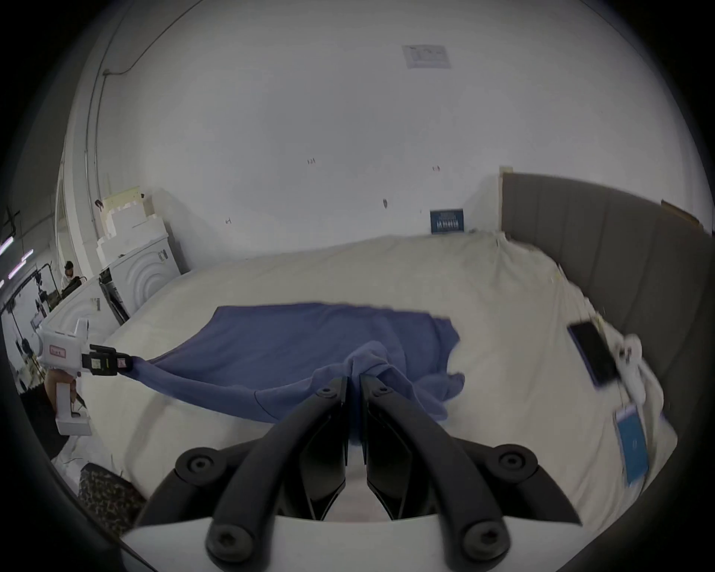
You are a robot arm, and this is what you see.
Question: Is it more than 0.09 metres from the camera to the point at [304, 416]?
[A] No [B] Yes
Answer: [A]

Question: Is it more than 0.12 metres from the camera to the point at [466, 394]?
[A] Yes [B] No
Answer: [A]

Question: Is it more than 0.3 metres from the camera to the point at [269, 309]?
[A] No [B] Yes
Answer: [B]

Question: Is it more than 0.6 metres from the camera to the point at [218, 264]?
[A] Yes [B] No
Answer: [A]

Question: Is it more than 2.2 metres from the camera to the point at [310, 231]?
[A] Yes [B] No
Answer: [B]

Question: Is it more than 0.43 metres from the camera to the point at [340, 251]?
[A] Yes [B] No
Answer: [A]

